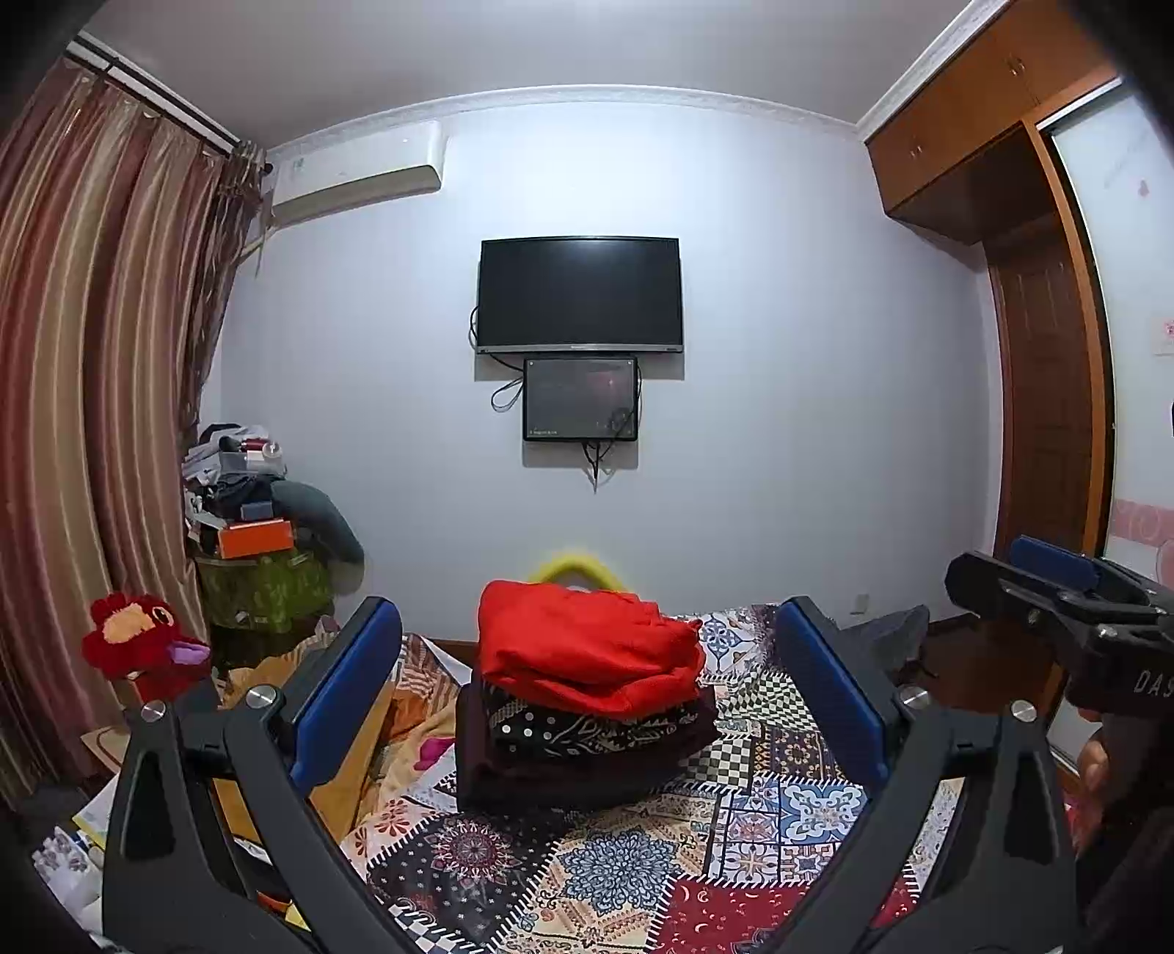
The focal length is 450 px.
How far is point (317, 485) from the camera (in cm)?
160.5
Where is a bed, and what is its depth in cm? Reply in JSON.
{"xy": [770, 829], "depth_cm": 37.9}
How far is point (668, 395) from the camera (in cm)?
159.0
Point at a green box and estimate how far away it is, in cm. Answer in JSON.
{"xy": [257, 580], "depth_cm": 117.8}
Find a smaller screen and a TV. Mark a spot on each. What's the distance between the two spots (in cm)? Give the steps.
Smaller screen: pixel (580, 400), depth ≈ 152.1 cm
TV: pixel (580, 293), depth ≈ 149.2 cm
Difference in the image plane ≈ 37.9 cm
Depth difference = 152.1 − 149.2 = 2.9 cm
Distance = √(difference in the image plane² + depth difference²) = √(37.9² + 2.9²) = 38.0 cm
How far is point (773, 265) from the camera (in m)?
1.537
